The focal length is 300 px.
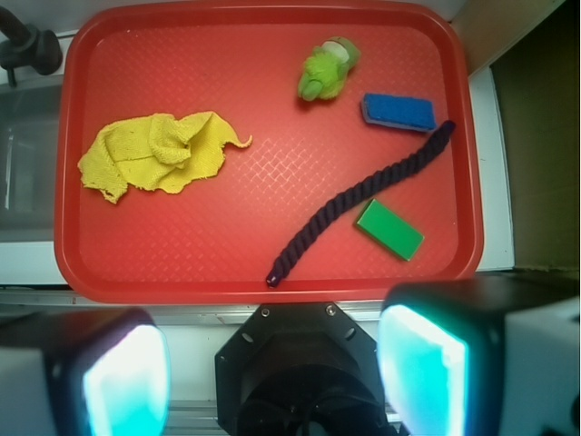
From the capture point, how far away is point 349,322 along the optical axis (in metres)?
0.266

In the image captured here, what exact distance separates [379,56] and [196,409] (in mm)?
398

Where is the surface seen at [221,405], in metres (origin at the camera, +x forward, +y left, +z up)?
(0.257, 0.047, -0.161)

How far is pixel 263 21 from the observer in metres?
0.299

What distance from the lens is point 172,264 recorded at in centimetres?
28.4

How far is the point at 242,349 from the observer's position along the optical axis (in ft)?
0.858

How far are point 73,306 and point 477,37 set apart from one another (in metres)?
0.490

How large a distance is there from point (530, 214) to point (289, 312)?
0.855 ft

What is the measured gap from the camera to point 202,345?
11.24 inches

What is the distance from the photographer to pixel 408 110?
0.281 meters

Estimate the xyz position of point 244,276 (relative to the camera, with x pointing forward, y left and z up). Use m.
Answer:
(0.285, 0.030, -0.052)

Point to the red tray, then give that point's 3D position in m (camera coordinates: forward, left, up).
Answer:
(209, 241), at (0.286, 0.064, -0.018)

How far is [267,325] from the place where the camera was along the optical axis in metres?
0.268

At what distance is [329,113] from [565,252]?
0.836 ft

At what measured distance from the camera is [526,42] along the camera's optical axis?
26.1 centimetres
